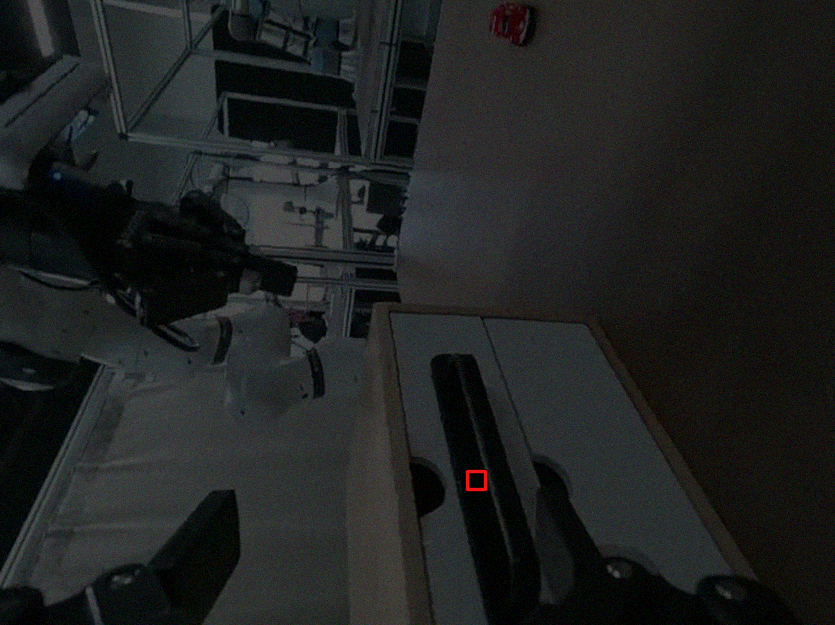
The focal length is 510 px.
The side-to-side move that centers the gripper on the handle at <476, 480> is 4.1 centimetres to the right.
